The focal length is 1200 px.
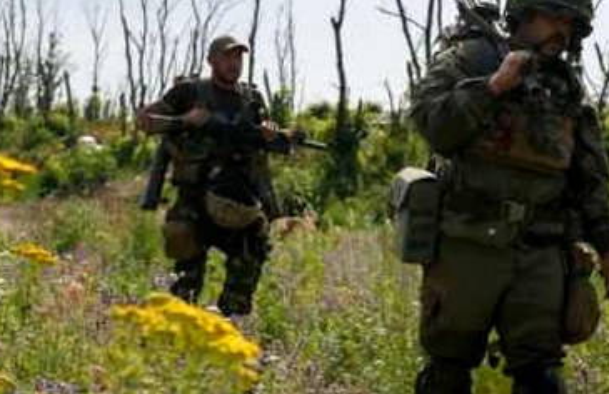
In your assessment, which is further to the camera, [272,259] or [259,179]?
[272,259]

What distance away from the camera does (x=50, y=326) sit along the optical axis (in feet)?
16.7

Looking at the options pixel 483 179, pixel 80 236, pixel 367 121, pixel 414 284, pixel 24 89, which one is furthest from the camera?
pixel 24 89

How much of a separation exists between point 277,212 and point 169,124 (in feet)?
2.56

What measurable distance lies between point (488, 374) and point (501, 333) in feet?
4.33

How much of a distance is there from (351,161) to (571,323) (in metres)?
18.8

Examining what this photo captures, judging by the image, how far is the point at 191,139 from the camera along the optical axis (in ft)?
21.4

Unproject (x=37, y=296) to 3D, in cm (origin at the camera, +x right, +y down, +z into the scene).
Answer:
(-149, 55, 674)

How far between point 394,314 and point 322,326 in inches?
29.2

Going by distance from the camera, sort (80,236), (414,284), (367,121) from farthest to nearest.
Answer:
1. (367,121)
2. (80,236)
3. (414,284)

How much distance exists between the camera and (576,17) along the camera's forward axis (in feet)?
13.7

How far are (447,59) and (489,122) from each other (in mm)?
301

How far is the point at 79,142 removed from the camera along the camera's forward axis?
35219 millimetres

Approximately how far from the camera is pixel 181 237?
6.38 metres

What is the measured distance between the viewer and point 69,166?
29.6 metres

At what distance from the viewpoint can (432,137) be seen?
412 cm

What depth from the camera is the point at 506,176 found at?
4167 millimetres

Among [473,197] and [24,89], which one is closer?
[473,197]

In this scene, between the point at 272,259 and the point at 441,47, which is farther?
the point at 272,259

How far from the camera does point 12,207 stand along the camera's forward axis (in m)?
23.0

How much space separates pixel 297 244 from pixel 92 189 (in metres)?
18.9

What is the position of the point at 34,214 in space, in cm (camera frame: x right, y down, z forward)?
(-410, 27, 1837)

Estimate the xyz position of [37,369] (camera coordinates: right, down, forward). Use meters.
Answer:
(-1.08, 0.70, 4.87)
